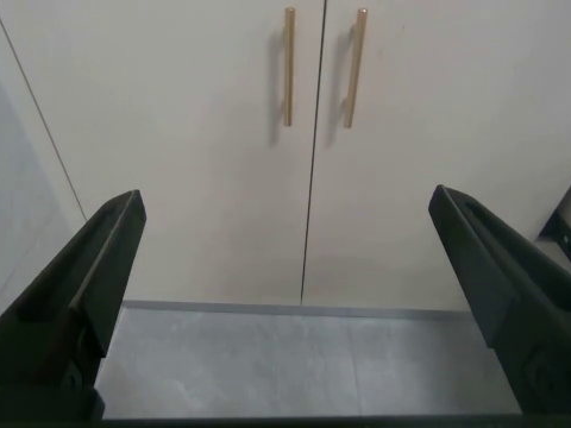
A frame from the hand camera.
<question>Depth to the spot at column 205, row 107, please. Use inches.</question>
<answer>Roughly 20.5 inches</answer>
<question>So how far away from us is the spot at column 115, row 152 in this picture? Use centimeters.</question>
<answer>Roughly 56.6 centimeters</answer>
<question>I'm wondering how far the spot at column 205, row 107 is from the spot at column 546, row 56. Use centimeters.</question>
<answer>Roughly 42.9 centimeters</answer>
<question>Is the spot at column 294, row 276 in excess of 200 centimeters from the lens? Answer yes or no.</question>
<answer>No</answer>
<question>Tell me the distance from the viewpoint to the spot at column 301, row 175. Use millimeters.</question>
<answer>Roughly 598 millimeters</answer>
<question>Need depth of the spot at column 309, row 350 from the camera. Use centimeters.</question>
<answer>Roughly 86.9 centimeters</answer>
